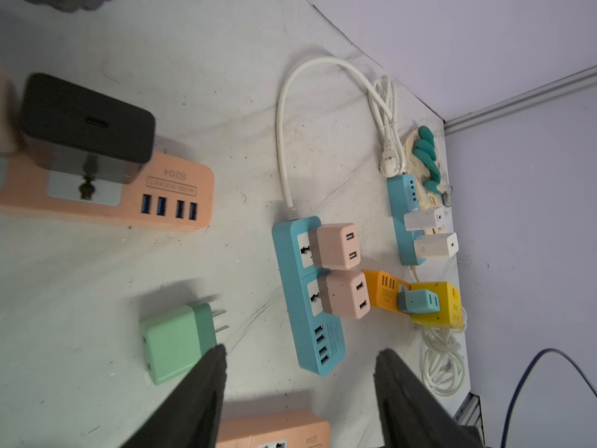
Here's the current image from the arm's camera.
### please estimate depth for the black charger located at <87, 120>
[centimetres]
Its depth is about 11.8 cm.

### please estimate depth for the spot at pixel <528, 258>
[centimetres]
Its depth is about 62.5 cm.

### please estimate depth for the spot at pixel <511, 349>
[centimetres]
Its depth is about 64.6 cm.

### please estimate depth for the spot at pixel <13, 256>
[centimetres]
Its depth is about 15.4 cm.

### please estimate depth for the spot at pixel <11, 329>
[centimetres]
Its depth is about 15.1 cm.

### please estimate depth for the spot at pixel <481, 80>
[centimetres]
Its depth is about 56.1 cm.

